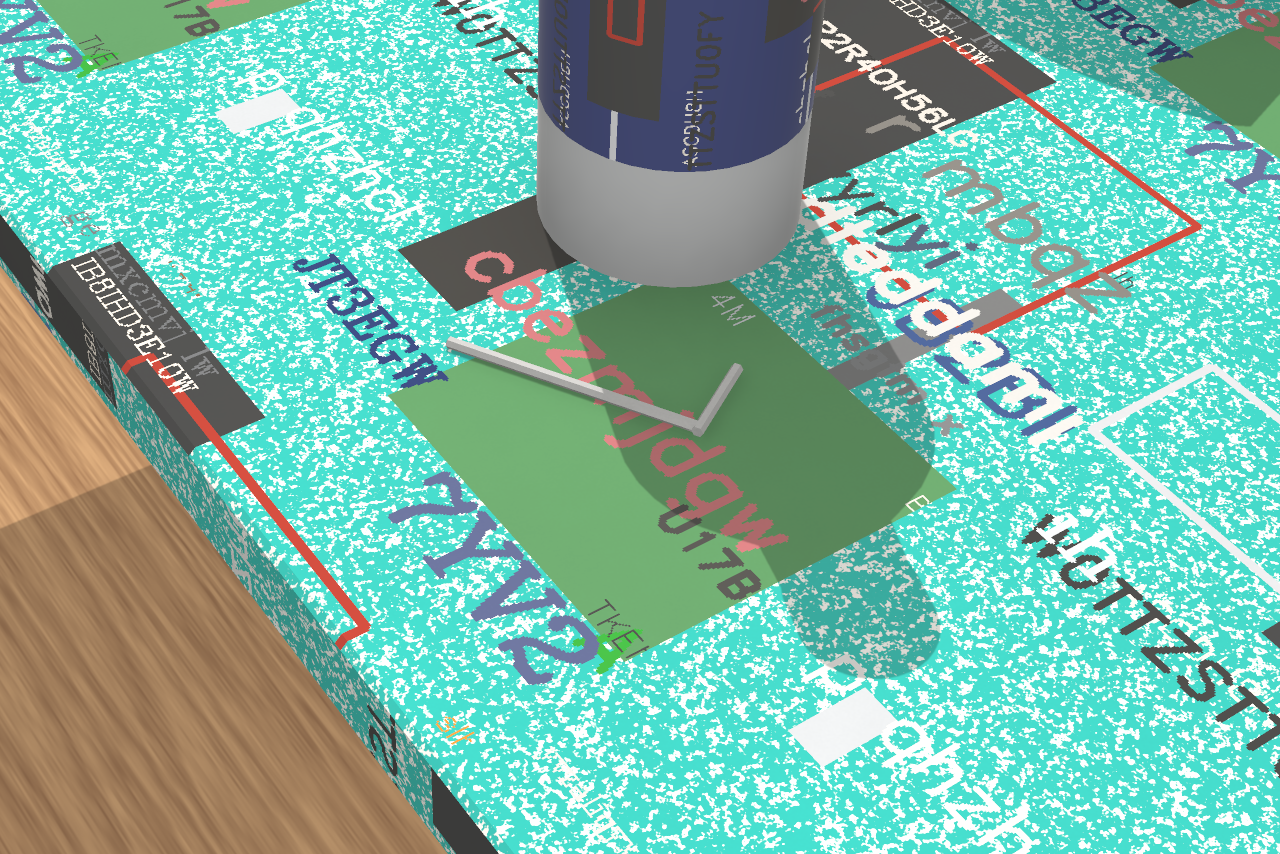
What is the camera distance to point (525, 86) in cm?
67.6

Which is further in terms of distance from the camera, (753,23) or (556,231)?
(556,231)

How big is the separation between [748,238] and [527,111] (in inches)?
3.82

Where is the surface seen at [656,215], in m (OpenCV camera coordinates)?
(0.004, -0.057, 0.594)

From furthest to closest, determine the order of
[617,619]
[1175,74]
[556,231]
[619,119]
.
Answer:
[1175,74] → [556,231] → [619,119] → [617,619]

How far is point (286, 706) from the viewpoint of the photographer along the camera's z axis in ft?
4.43

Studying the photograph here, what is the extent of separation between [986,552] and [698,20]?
0.491 ft

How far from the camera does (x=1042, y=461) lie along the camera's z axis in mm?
569

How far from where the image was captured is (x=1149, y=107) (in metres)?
0.68

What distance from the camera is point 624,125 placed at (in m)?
0.58

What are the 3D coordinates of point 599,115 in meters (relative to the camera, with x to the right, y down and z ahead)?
(-0.011, -0.081, 0.579)

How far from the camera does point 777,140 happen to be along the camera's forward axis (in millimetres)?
590

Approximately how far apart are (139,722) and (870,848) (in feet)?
3.06

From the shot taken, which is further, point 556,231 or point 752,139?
point 556,231

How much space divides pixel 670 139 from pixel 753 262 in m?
0.05

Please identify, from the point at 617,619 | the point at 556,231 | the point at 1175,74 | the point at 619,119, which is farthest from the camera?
the point at 1175,74

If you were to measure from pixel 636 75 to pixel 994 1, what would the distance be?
0.20 metres

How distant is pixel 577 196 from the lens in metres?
0.60

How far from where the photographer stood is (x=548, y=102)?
595 millimetres

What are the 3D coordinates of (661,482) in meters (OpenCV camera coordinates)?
(0.005, 0.014, 0.557)

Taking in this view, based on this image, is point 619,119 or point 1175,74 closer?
point 619,119

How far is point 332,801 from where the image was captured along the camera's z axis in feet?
4.27

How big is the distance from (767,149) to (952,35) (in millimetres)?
143
